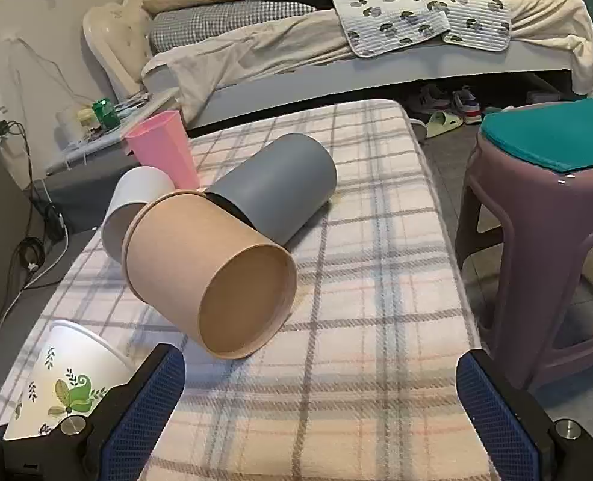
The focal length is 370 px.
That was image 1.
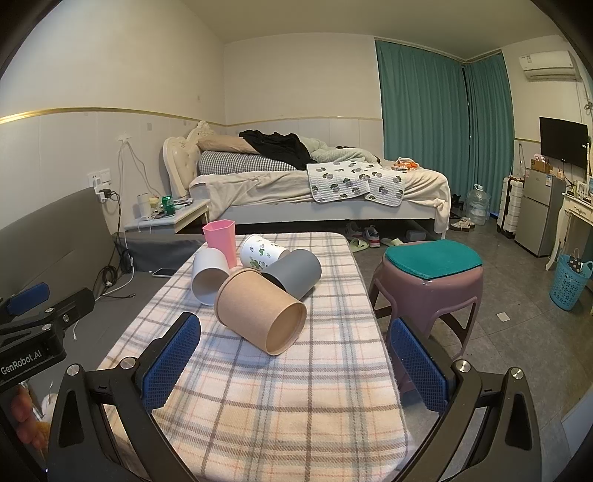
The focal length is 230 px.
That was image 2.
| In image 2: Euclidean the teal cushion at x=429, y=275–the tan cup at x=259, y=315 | 42.5 centimetres |
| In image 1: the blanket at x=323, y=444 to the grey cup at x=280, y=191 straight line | 17.0 centimetres |
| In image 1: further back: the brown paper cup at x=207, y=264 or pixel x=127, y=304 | Pixel x=127, y=304 |
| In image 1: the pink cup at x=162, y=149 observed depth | 38.0 centimetres |
